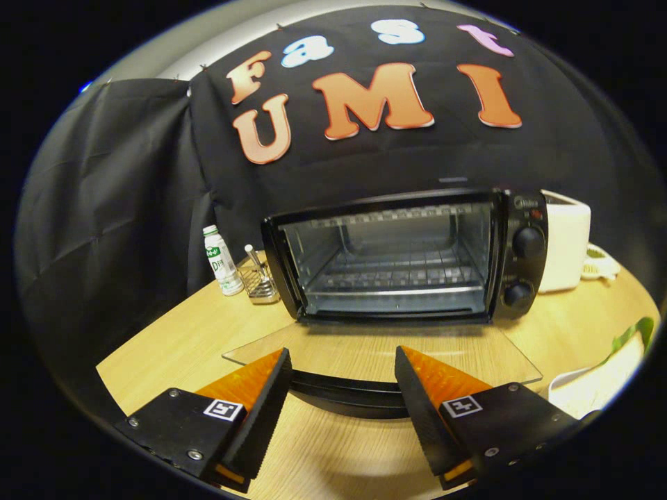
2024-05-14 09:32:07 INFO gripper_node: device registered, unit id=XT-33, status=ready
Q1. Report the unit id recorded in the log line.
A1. The unit id is XT-33.

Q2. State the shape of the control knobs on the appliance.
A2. round

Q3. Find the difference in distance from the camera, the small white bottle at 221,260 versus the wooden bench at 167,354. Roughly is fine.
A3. Approximately 15 cm.

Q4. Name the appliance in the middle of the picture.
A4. a toaster oven

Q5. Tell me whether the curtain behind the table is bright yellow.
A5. No, the curtain is black.

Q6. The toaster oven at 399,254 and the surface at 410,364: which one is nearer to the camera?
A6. The surface at 410,364 is nearer.

